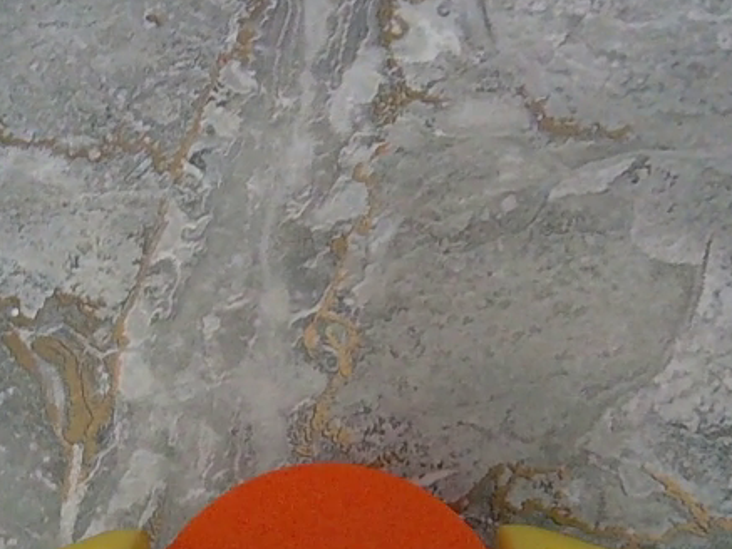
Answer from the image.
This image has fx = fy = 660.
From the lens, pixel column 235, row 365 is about 4.6 inches away.
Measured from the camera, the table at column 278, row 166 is 4.9 inches away.
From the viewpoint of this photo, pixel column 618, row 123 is 4.6 inches away.
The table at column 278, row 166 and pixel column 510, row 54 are 1.8 inches apart.
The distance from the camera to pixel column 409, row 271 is 4.5 inches.
